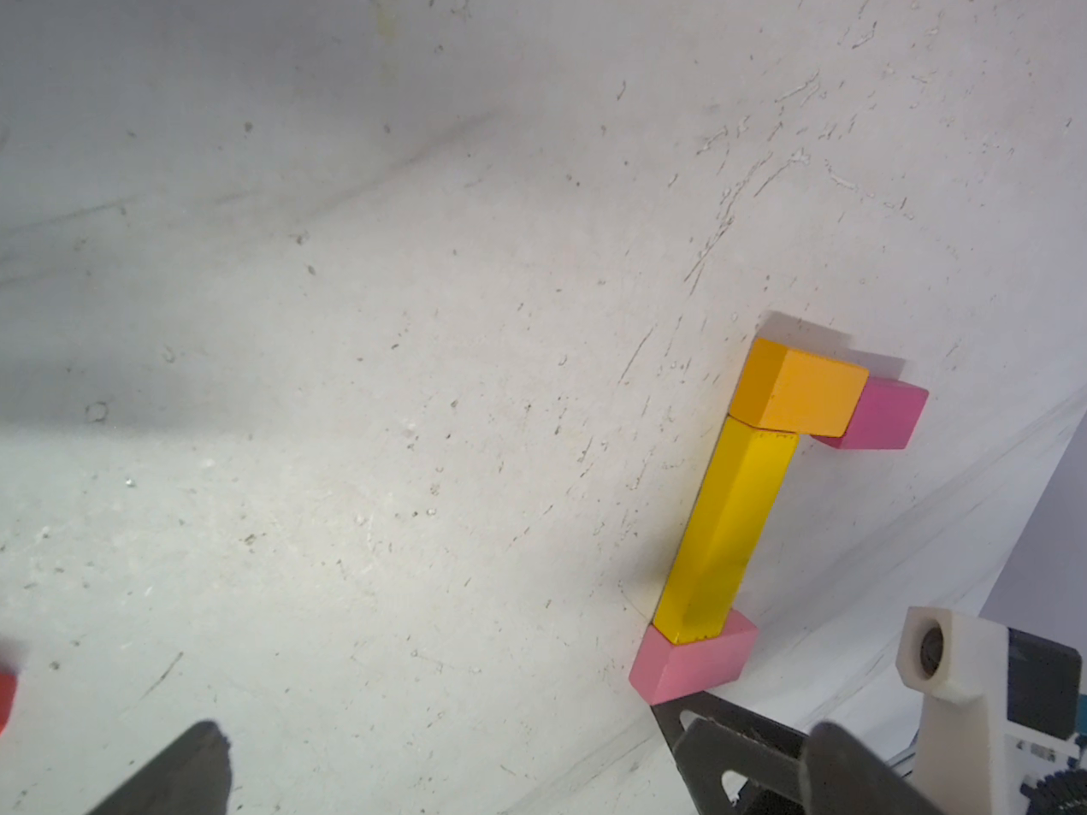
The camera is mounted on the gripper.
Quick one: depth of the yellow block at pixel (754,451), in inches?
Estimated at 8.5 inches.
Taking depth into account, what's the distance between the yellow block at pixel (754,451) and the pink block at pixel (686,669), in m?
~0.096 metres
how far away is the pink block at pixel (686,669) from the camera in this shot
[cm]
Looks like 24.9 centimetres.
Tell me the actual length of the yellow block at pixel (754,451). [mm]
90 millimetres, roughly.
